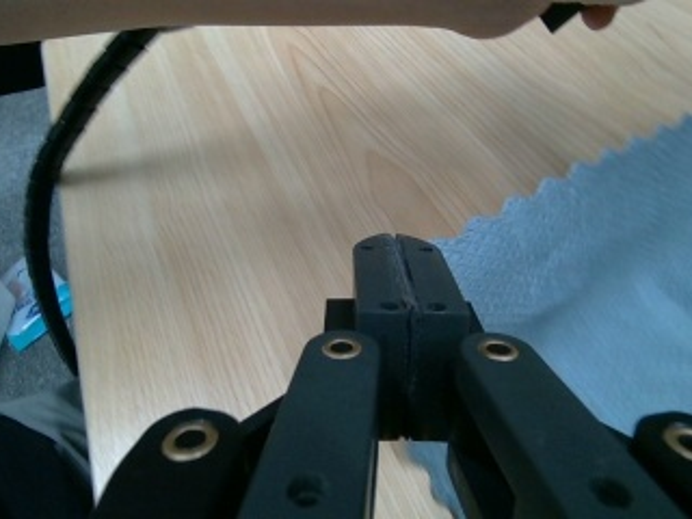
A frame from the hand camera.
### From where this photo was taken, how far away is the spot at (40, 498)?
Estimated at 20.3 cm.

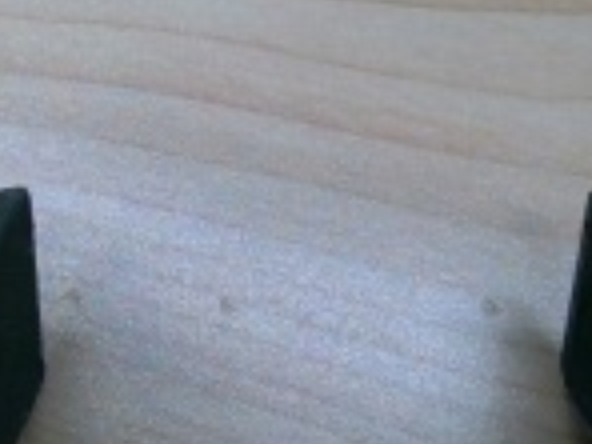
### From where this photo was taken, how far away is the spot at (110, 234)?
Estimated at 11.2 cm.

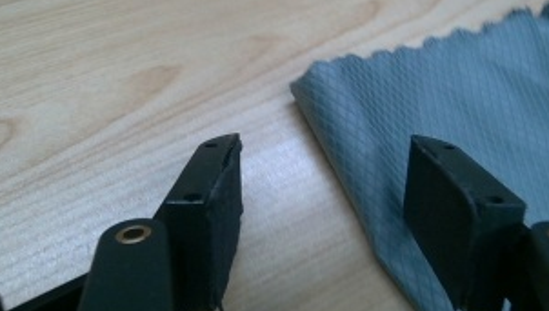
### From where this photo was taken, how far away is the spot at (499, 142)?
Estimated at 12.9 cm.

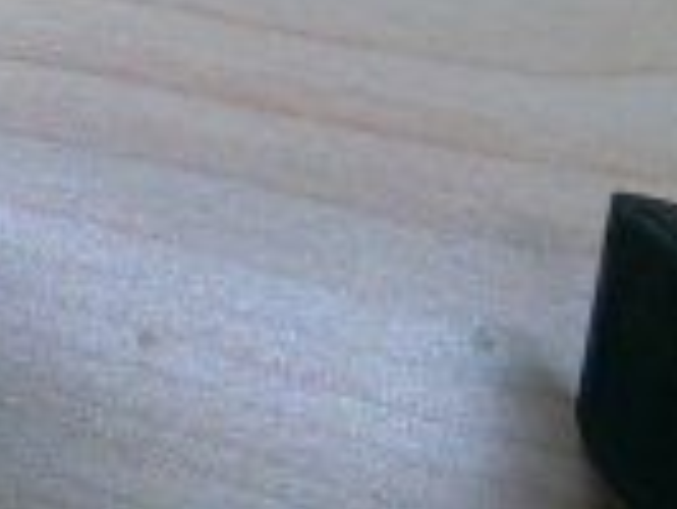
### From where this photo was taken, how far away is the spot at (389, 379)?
Estimated at 10.9 cm.

